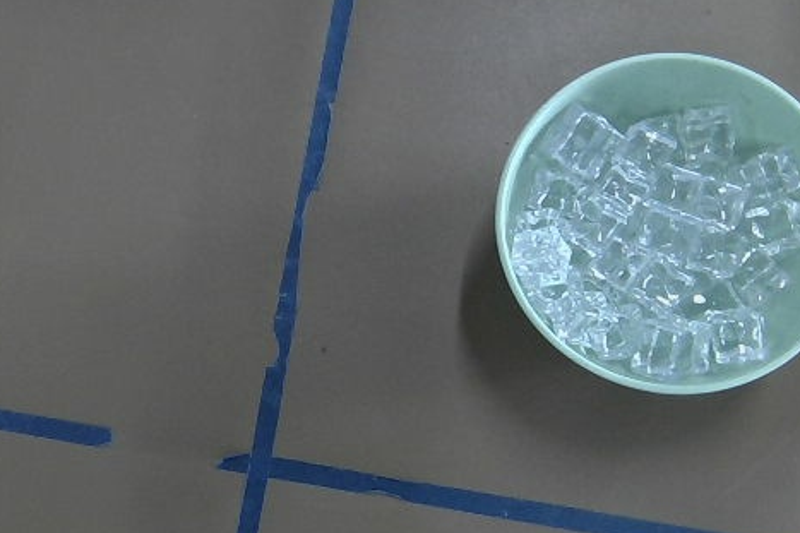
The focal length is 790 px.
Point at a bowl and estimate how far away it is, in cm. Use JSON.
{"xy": [627, 91], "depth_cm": 33.3}
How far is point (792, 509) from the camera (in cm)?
34.6
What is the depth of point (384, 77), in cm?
38.7
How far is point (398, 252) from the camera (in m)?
0.375
